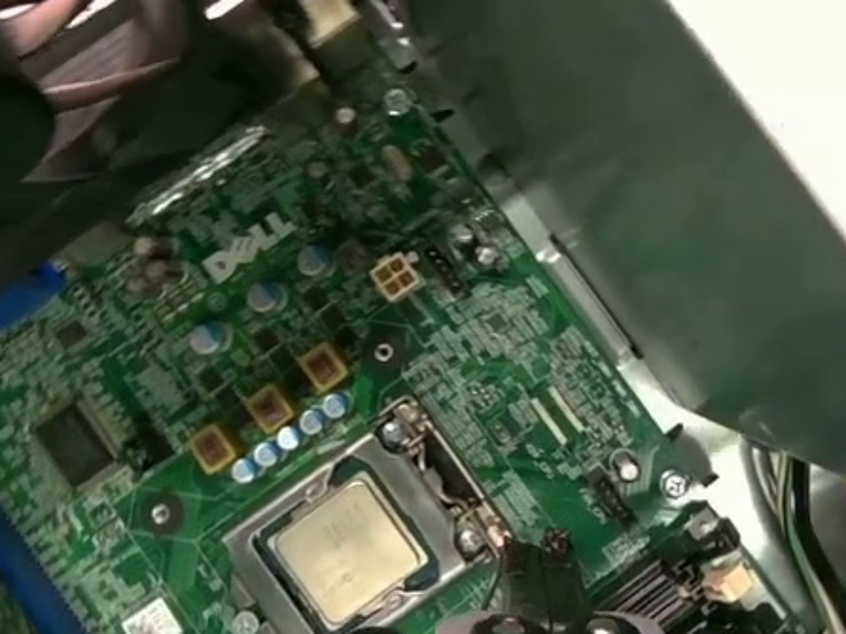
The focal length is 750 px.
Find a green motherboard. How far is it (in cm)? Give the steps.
Location: (303, 383)
Edges: (66, 602), (541, 271)
Size in the image = √((541 - 66)² + (602 - 271)²) = 579 px
Actual size ≈ 15.9 cm
Distance = focal length × actual size / size in the image = 750 × 15.9 / 579 = 20.6 cm
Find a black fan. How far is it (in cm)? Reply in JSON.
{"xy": [10, 158], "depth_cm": 12.1}
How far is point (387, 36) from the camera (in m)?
0.222
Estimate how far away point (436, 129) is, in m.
0.213
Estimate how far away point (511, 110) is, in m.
0.162
